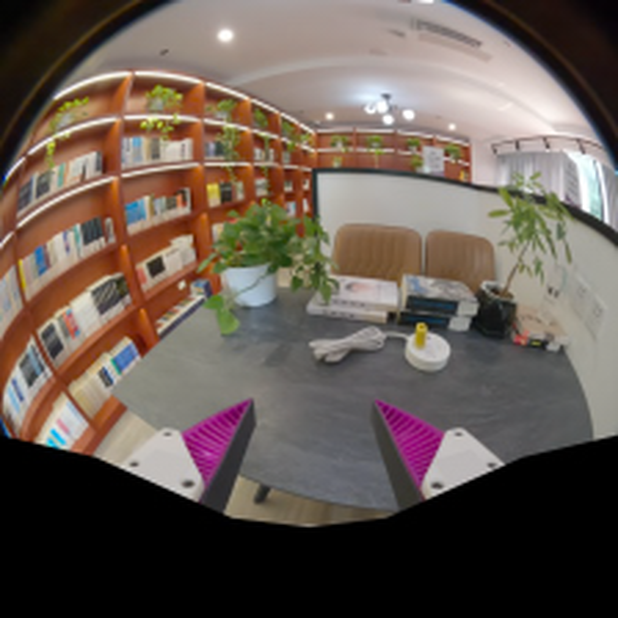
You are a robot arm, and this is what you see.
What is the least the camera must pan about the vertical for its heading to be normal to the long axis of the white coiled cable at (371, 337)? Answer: 18 degrees
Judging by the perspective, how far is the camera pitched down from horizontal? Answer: 30 degrees
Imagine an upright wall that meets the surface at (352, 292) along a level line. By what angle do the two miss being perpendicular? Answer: 1 degree
